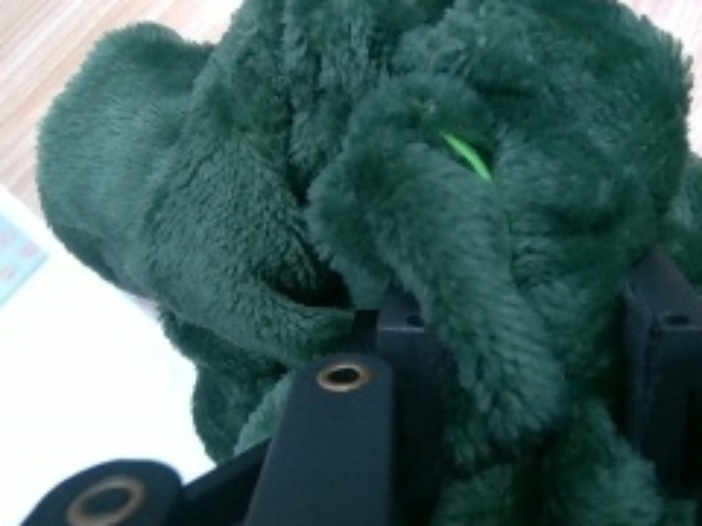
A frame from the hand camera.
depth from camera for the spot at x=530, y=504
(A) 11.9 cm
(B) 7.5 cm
B
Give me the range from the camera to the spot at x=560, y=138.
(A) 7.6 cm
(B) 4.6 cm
A
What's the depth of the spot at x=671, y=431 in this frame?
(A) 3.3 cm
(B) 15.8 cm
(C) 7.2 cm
C
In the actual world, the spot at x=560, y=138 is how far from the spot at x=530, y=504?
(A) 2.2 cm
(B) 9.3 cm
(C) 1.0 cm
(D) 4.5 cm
D
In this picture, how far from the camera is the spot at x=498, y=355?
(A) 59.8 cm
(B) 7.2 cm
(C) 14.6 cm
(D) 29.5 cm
B
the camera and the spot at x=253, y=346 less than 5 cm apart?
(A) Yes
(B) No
B
